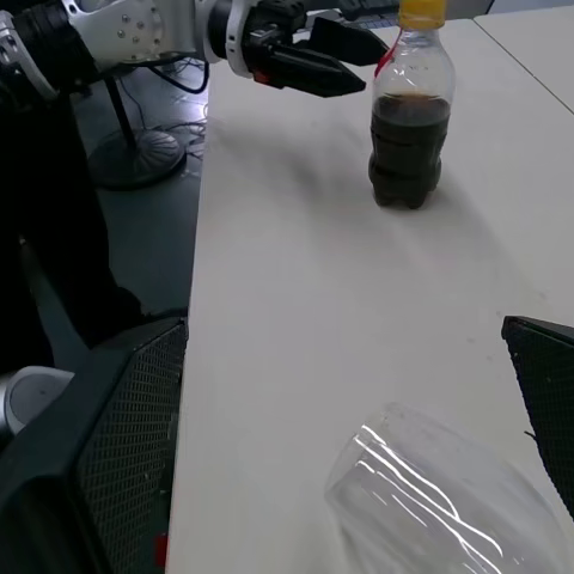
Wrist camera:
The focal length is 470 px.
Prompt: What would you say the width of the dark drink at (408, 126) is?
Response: 50 millimeters

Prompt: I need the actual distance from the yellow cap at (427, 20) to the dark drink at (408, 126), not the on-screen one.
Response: 66 millimeters

